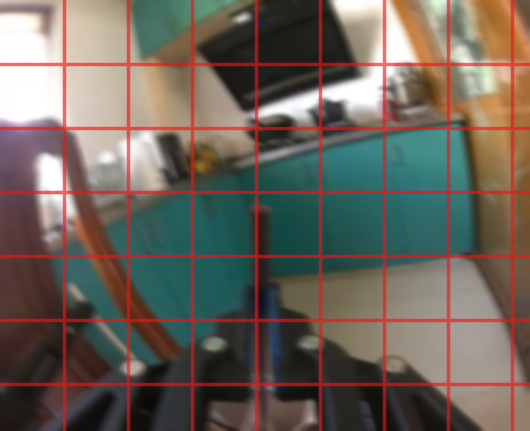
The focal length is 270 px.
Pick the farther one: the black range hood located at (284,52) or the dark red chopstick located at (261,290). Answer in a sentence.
The farther one is the black range hood.
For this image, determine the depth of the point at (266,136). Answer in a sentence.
It's 1.51 meters away.
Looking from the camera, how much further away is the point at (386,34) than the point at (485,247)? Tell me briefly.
0.38 meters behind.
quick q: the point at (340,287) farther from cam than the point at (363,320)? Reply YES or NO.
YES
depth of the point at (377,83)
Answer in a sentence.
It's roughly 1.48 meters from the lens.
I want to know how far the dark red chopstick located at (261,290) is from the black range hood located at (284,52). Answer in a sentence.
I get 1.68 meters.
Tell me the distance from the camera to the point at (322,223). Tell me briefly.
Maybe 1.41 meters.
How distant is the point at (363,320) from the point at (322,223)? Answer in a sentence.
It comes to 0.56 meters.
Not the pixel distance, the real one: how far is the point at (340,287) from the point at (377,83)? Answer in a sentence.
It's about 1.30 meters.
